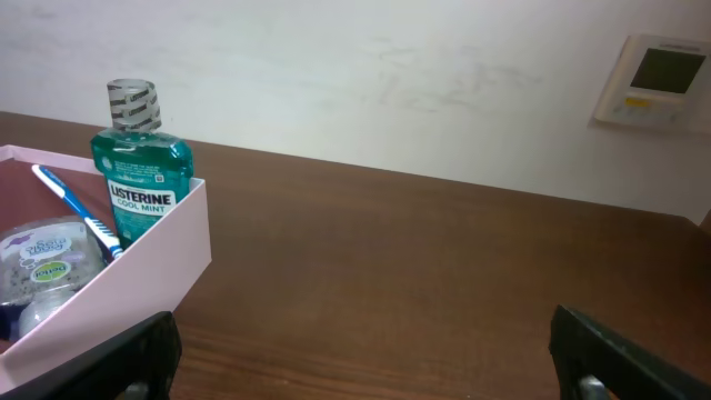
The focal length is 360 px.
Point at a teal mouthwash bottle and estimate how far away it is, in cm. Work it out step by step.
Location: (141, 157)
Opposite edges: (99, 171), (185, 143)
Apparent span = √((185 - 99)² + (171 - 143)²) = 90 px
Physical span ≈ 7.2 cm
Distance = focal length · physical span / apparent span = 360 · 7.2 / 90 = 28.8 cm
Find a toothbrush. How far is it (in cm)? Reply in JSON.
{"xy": [48, 178], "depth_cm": 32.7}
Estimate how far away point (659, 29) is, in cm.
48.9
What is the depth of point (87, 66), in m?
0.590
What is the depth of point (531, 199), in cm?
60.0
